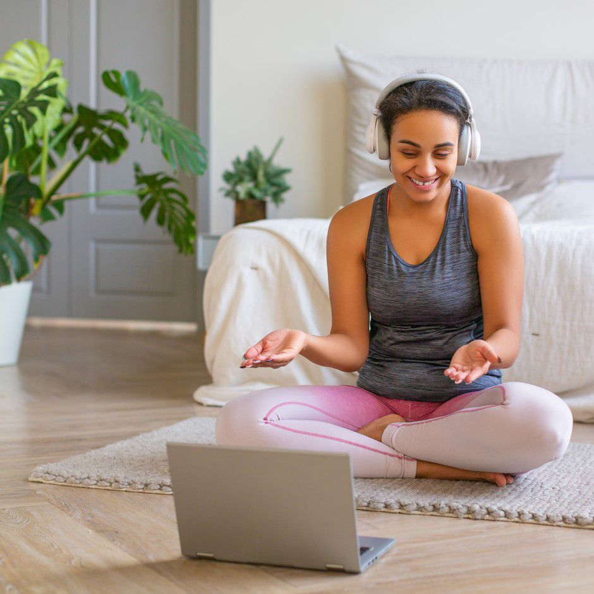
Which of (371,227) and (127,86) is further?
(127,86)

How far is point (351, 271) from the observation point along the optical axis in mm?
1688

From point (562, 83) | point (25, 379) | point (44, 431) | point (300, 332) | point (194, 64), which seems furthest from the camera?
point (194, 64)

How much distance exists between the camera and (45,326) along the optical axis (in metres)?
4.62

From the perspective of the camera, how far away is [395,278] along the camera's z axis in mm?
1631

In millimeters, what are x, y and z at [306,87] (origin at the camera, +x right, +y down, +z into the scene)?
(46, -974, 4090)

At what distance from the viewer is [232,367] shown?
245cm

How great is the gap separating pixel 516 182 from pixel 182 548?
2417 millimetres

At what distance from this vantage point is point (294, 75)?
13.4ft

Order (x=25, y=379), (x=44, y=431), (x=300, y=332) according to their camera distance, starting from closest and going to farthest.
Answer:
(x=300, y=332)
(x=44, y=431)
(x=25, y=379)

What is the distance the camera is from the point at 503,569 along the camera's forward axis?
1169mm

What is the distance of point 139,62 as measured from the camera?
445cm

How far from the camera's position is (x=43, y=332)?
4.34m

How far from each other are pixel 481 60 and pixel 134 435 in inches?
95.9

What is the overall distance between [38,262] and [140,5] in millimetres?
1762

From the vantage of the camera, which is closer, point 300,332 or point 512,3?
point 300,332

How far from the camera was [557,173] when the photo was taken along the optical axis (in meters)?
3.45

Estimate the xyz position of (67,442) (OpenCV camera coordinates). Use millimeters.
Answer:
(-519, 329, 1985)

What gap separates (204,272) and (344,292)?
81.5 inches

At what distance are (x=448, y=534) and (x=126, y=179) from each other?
3535 mm

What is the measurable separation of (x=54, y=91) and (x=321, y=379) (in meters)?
1.37

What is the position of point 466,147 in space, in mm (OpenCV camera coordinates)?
(291, -257, 1513)

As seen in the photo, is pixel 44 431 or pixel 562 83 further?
pixel 562 83
